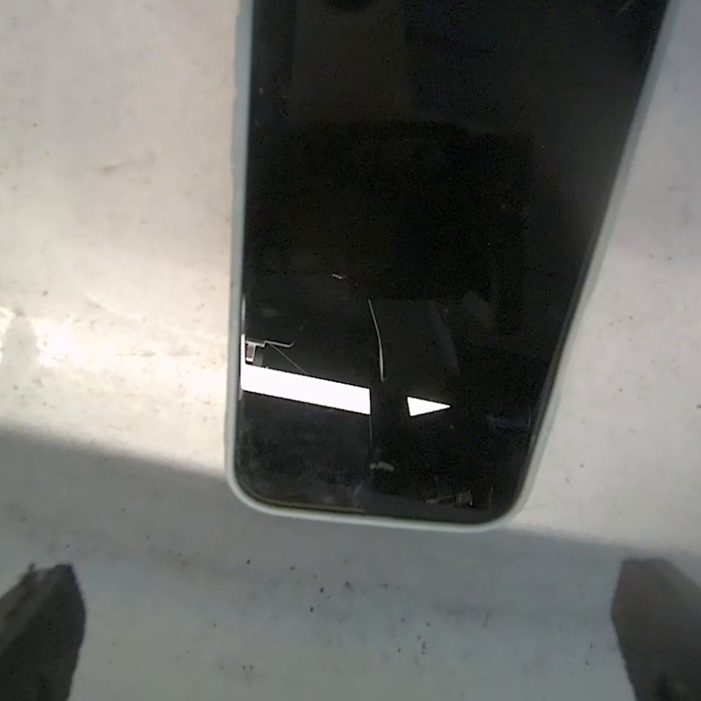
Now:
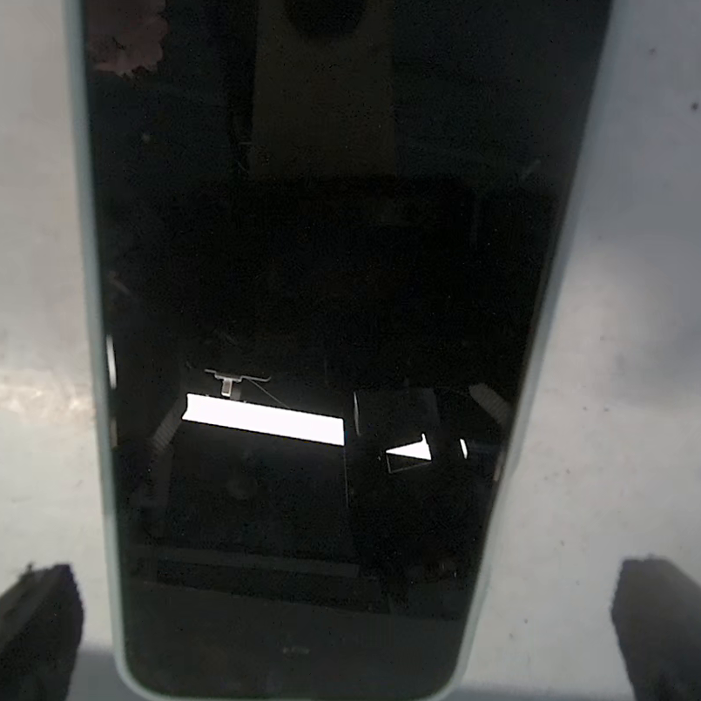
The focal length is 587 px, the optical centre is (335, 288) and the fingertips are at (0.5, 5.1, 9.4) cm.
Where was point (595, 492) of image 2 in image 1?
[654, 340]
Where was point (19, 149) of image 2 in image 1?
out of view
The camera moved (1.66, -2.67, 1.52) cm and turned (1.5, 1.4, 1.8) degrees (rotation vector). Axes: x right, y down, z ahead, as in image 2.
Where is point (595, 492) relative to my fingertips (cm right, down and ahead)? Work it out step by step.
Same point in image 1: (654, 340)
Lens distortion: small
Corrected for the turn = (654, 340) rotated by (-1.5, -1.4, -1.8) degrees = (638, 345)
Parallax in y = 345 - 492 = -147 px
Pixels from centre = 345 - 288 = 57 px
Depth = (focal length · move down - pixels from centre · move ahead) / parallax = (587 · (-2.67) - 57 · 1.52) / (-147) = (-1567.29 - 86.64) / (-147) = -1653.93 / (-147) = 11.3 cm
Right of the camera ≈ 5.0 cm
Down from the camera ≈ 3.7 cm
Offset = (right, down, depth) - fingertips = (5.0, 3.7, 11.3) - (0.5, 5.1, 9.4) = (4.5, -1.4, 1.9) cm
If I closed now, would that point be between the fingertips? no
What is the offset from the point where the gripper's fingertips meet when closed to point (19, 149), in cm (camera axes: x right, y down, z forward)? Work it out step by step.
Same point in image 1: out of view, so can't triangulate
Estimated depth ≈ 8.9 cm
Right of the camera = (x - centre x) · depth / focal length = (19 - 335) · 8.9 / 587 = -4.8 cm
Down from the camera = (y - centre y) · depth / focal length = (149 - 288) · 8.9 / 587 = -2.1 cm
Offset = (right, down, depth) - fingertips = (-4.8, -2.1, 8.9) - (0.5, 5.1, 9.4) = (-5.3, -7.2, -0.5) cm
If I closed now, would that point be between the fingertips? no
